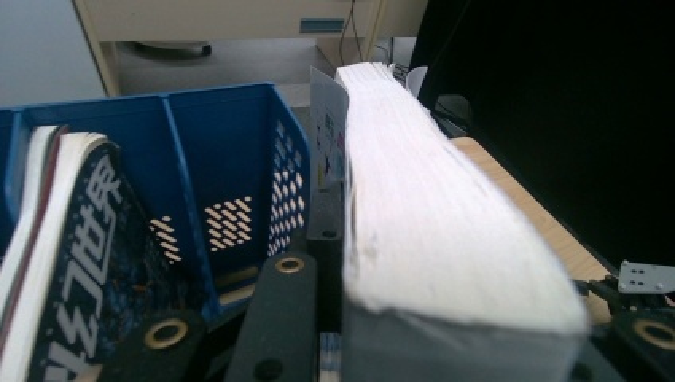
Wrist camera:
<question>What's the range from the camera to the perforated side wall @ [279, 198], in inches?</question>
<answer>About 13.3 in.</answer>
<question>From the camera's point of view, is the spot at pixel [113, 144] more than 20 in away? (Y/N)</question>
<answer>N.</answer>
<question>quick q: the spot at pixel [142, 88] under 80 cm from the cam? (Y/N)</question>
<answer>N.</answer>
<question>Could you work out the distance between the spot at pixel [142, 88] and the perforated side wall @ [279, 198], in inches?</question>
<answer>About 63.7 in.</answer>
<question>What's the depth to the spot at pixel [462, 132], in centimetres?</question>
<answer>About 182.3 cm.</answer>
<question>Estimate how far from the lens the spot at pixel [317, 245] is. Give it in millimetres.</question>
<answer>About 85 mm.</answer>
